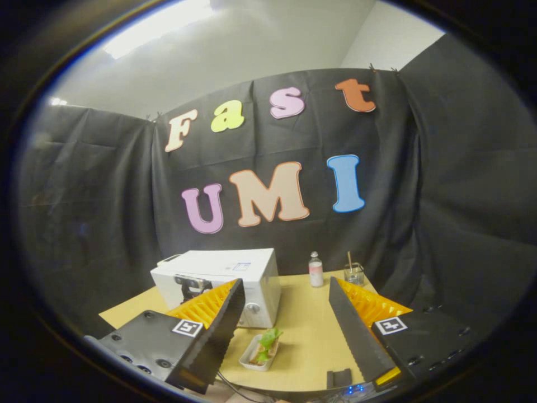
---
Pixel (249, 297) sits 447 millimetres from the camera.
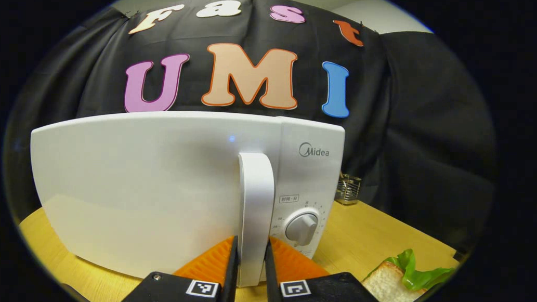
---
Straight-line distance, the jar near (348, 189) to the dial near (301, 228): 451 millimetres.
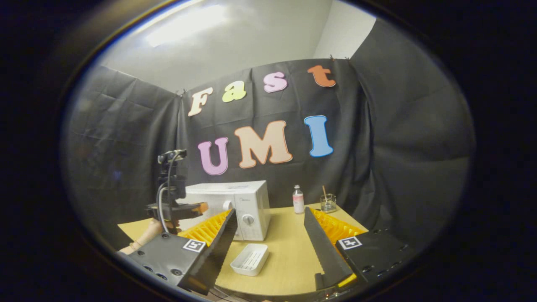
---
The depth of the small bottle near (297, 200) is 722 millimetres.
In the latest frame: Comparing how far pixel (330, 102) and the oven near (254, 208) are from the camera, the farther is pixel (330, 102).
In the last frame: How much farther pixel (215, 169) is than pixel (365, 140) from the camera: 223 millimetres.
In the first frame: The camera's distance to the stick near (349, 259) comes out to 740 millimetres.
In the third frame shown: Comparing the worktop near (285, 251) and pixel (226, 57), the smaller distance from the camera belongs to the worktop near (285, 251).
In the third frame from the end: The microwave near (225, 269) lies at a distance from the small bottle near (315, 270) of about 409 millimetres.
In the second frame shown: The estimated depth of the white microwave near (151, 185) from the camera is 104 millimetres.
